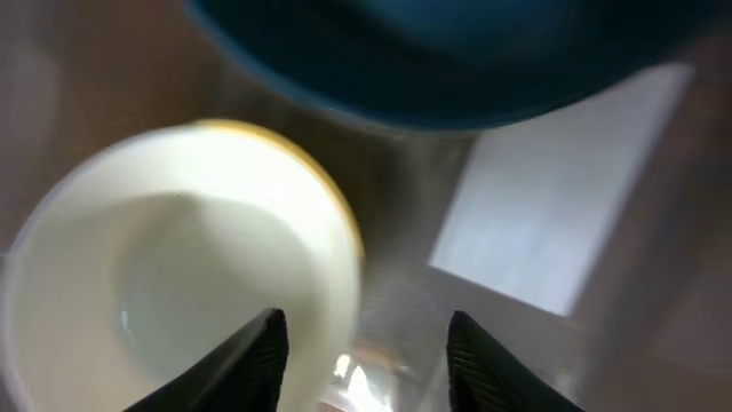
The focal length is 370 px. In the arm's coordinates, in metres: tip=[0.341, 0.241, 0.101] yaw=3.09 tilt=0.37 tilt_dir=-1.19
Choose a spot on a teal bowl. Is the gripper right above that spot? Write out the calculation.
Teal bowl: at (459, 57)
Going straight down, the gripper lands at: (395, 251)
Offset right in the picture ≈ 0.028 m
Offset up in the picture ≈ 0.094 m
Picture right, in the arm's axes = (cos(yaw), sin(yaw)) = (cos(3.09), sin(3.09)) = (-0.999, 0.052)
Picture up, in the arm's axes = (-sin(yaw), cos(yaw)) = (-0.052, -0.999)
Move = offset right × picture right + offset up × picture up = 0.028 × (-0.999, 0.052) + 0.094 × (-0.052, -0.999) = (-0.033, -0.092) m
New position = tip + move = (0.341, 0.241) + (-0.033, -0.092) = (0.308, 0.149) m
Length of the move = √((-0.033)² + (-0.092)²) = 0.098 m
Lined up (within 0.02 m)? 0.098 ≥ 0.02, so no
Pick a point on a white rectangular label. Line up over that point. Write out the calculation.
White rectangular label: at (562, 196)
Going straight down, the gripper lands at: (395, 251)
Offset right in the picture ≈ 0.081 m
Offset up in the picture ≈ 0.032 m
Picture right, in the arm's axes = (cos(yaw), sin(yaw)) = (cos(3.09), sin(3.09)) = (-0.999, 0.052)
Picture up, in the arm's axes = (-sin(yaw), cos(yaw)) = (-0.052, -0.999)
Move = offset right × picture right + offset up × picture up = 0.081 × (-0.999, 0.052) + 0.032 × (-0.052, -0.999) = (-0.083, -0.028) m
New position = tip + move = (0.341, 0.241) + (-0.083, -0.028) = (0.258, 0.213) m
Length of the move = √((-0.083)² + (-0.028)²) = 0.088 m
Lined up before the move (within 0.02 m)? 0.088 ≥ 0.02, so no
